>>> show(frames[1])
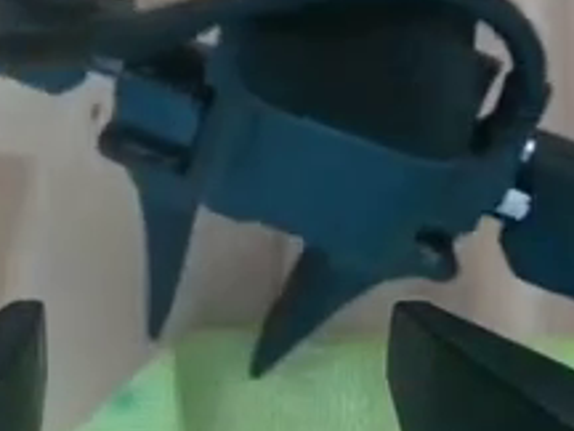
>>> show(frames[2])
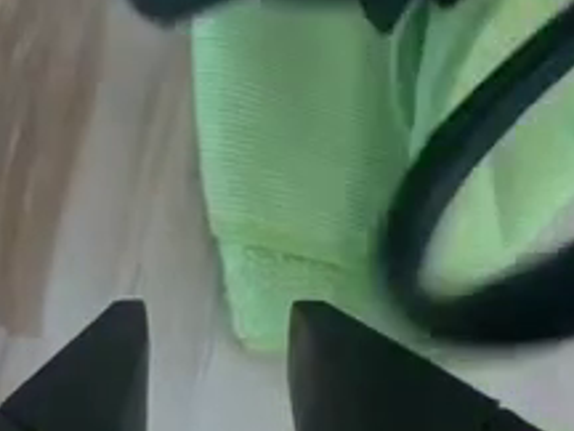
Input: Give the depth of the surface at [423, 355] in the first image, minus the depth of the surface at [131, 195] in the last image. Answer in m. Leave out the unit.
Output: -0.144
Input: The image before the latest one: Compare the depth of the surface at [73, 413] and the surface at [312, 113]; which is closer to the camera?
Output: surface at [312, 113]
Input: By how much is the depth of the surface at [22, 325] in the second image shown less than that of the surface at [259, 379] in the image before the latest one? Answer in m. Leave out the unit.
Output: 0.071
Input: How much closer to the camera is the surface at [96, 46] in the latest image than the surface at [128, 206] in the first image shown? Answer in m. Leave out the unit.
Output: 0.058
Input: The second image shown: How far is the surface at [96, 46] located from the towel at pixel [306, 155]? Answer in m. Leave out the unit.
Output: 0.070
